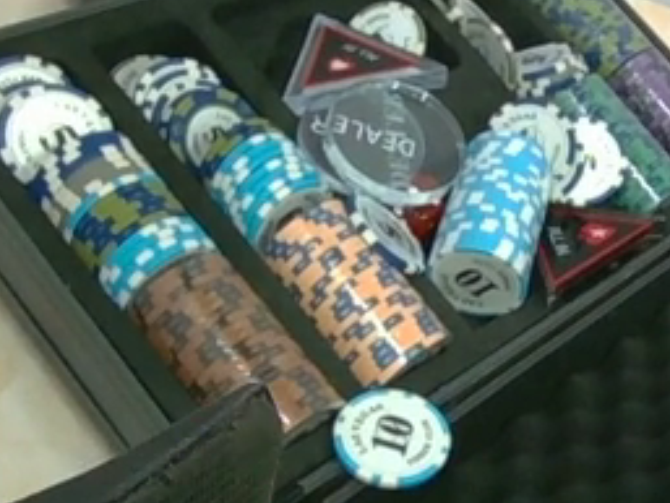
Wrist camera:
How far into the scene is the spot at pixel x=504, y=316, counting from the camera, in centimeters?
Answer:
44.5 cm.
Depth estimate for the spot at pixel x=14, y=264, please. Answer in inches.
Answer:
16.5 in.
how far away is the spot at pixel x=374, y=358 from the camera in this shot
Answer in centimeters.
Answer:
40.7 cm.
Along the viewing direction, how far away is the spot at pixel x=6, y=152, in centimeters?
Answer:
42.7 cm.
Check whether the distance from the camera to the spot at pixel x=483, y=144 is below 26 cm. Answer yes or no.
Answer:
No.
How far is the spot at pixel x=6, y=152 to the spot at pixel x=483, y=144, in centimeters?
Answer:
17.5 cm.
